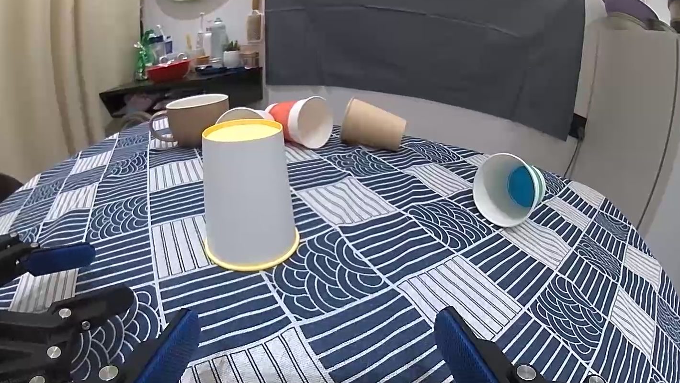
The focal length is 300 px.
How long is the brown cup at pixel x=374, y=130 at its longest point, in cm? Answer: 8.8 cm
At what distance from the camera does the orange-and-white cup at pixel x=302, y=121 appear, in cm? Answer: 38.0 cm
Estimate, in the real 3D scene, the distance from the brown cup at pixel x=374, y=130 to the orange-and-white cup at pixel x=302, y=121. Give it in cm. Answer: 10.2 cm
